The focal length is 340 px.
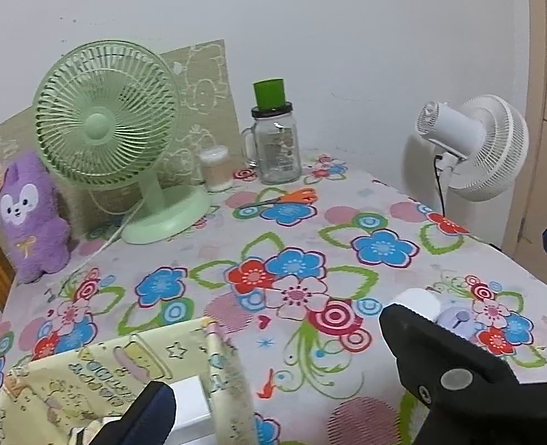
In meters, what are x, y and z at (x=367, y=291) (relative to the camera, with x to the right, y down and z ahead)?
(0.101, 0.072, 0.352)

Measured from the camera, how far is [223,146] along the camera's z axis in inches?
25.58

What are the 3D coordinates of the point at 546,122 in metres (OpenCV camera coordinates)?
(0.947, -0.422, 0.907)

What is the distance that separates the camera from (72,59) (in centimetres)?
35.6

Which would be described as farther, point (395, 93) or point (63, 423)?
point (395, 93)

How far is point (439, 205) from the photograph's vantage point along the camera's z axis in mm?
1054

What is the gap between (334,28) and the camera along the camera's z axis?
674mm

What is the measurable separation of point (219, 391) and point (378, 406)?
0.466 ft

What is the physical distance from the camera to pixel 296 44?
0.665 meters

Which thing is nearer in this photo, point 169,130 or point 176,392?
point 176,392

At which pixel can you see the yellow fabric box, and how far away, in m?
[240, 433], 0.162 m

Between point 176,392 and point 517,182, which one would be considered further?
point 517,182

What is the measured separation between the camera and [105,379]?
222 millimetres

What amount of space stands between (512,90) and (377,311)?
1134 mm

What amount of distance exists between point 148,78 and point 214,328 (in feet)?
1.120

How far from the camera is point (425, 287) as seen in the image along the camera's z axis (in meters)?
0.341

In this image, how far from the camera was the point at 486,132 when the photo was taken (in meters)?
0.698

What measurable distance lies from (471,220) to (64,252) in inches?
51.13
